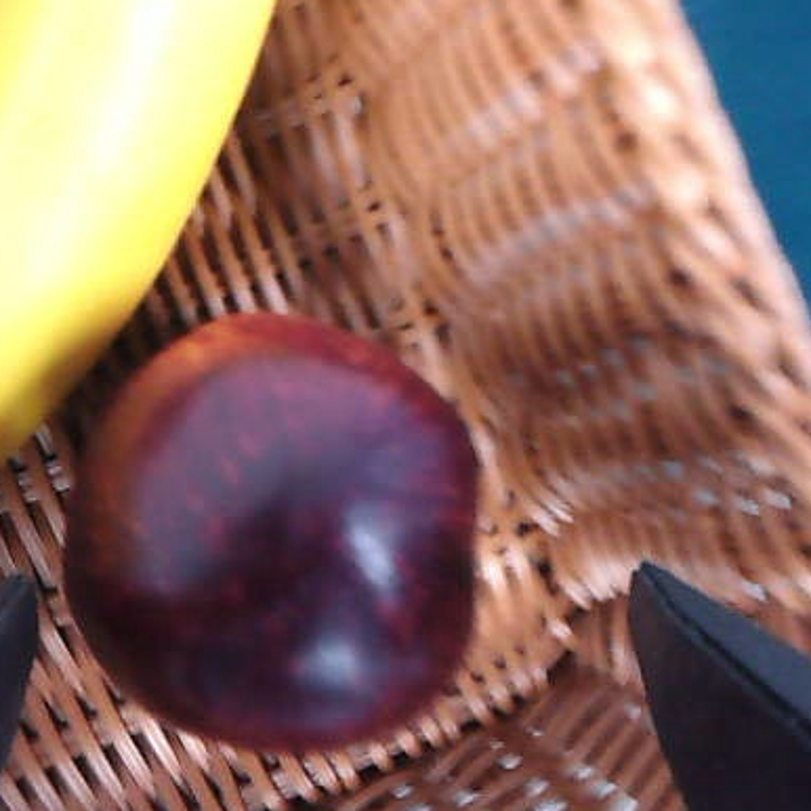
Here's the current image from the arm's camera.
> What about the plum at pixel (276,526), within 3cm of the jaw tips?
yep
